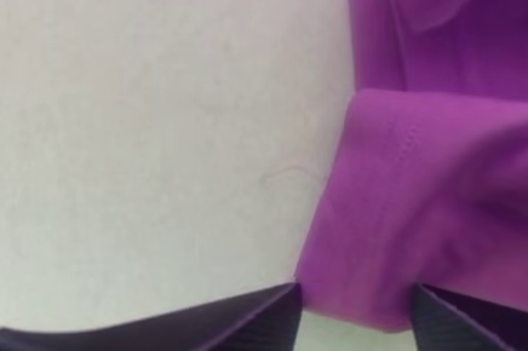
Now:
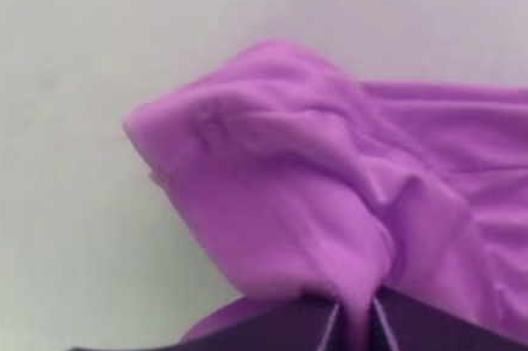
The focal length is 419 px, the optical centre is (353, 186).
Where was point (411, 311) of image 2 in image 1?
on the gripper
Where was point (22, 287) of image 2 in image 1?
out of view
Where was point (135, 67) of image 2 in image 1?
out of view
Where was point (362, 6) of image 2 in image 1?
out of view
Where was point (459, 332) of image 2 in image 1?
on the gripper
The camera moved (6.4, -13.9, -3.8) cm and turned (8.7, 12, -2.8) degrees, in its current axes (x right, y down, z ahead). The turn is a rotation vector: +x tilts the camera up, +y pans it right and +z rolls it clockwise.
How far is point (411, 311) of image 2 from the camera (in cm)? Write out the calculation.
Same point in image 1: it moves with the camera, so can't triangulate
Estimated depth ≈ 7.9 cm
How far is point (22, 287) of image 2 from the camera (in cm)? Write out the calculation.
Same point in image 1: out of view, so can't triangulate
Estimated depth ≈ 14.9 cm
